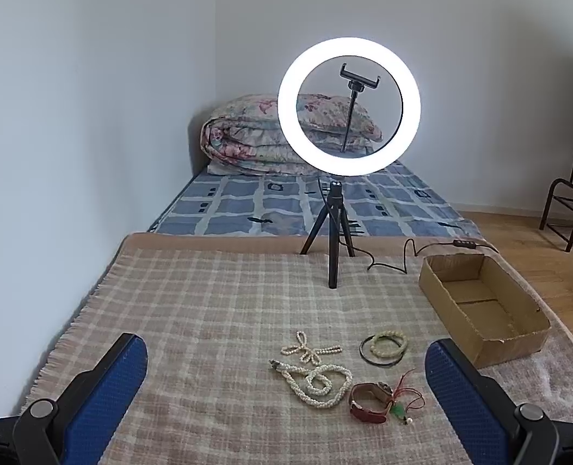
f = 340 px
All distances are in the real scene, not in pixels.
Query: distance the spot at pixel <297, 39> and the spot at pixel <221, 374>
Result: About 167.2 centimetres, straight-line.
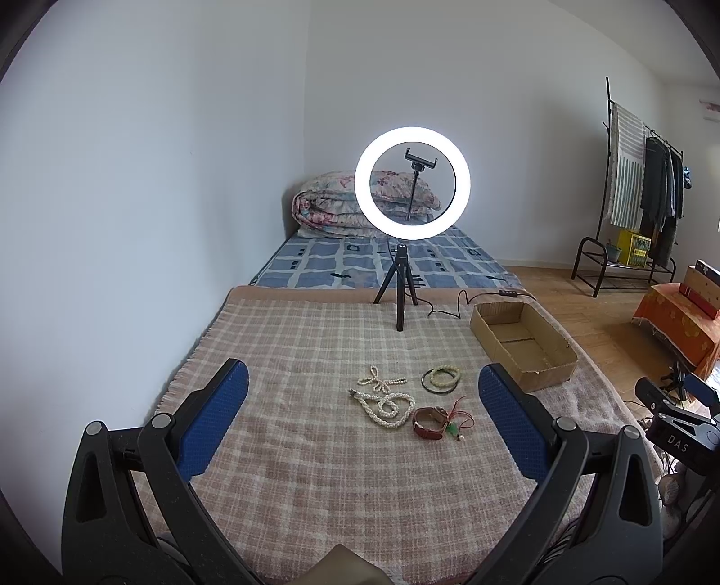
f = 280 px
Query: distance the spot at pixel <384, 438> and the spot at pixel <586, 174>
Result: About 247.5 centimetres, straight-line.
